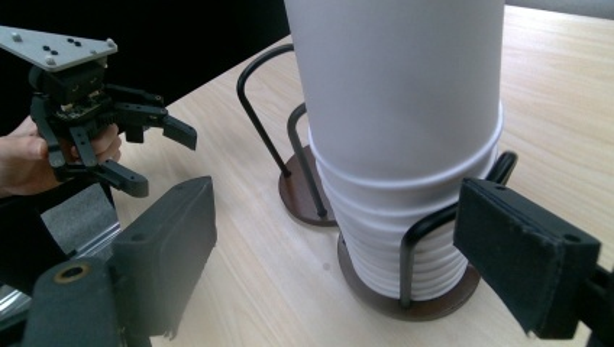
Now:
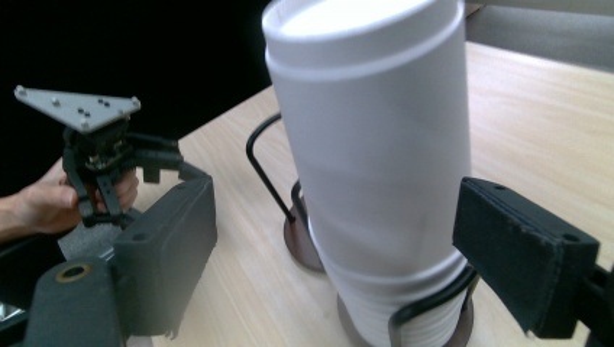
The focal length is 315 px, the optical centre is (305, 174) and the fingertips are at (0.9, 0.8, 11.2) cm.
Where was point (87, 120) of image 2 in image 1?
[53, 58]
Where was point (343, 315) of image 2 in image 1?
[345, 264]
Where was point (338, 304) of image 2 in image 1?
[338, 254]
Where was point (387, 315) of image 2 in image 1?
[397, 242]
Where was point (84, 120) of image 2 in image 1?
[50, 57]
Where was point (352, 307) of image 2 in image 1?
[354, 245]
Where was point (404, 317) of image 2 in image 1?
[419, 232]
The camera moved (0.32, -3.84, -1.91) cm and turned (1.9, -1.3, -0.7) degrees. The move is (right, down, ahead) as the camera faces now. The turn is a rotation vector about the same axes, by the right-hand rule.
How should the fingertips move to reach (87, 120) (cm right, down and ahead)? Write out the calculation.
Match in image 1: (53, 58)
Lens distortion: small
Without the rotation = (53, 58) rotated by (-1.9, 1.3, 0.7) degrees = (69, 69)
Shift in y = 69 - 120 = -51 px
Pixels from centre = 69 - 174 = -105 px
Depth = (focal length × move down - pixels from centre × move ahead) / shift = (315 × (-3.84) - (-105) × (-1.91)) / (-51) = (-1209.6 - 200.55) / (-51) = -1410.15 / (-51) = 27.7 cm
Right of the camera ≈ -19.4 cm
Down from the camera ≈ -4.7 cm
From the fingertips = (right, down, depth) - fingertips = (-19.4, -4.7, 27.7) - (0.9, 0.8, 11.2) = (-20.3, -5.5, 16.5) cm
Between the fingers? no
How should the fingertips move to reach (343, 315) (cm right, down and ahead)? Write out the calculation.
Match in image 1: (345, 264)
Lens distortion: small
Without the rotation = (345, 264) rotated by (-1.9, 1.3, 0.7) degrees = (352, 276)
Shift in y = 276 - 315 = -39 px
Pixels from centre = 276 - 174 = 102 px
Depth = (focal length × move down - pixels from centre × move ahead) / shift = (315 × (-3.84) - 102 × (-1.91)) / (-39) = (-1209.6 - (-194.82)) / (-39) = -1014.78 / (-39) = 26.0 cm
Right of the camera ≈ 3.2 cm
Down from the camera ≈ 11.8 cm
From the fingertips = (right, down, depth) - fingertips = (3.2, 11.8, 26.0) - (0.9, 0.8, 11.2) = (2.3, 11.0, 14.8) cm
Between the fingers? no
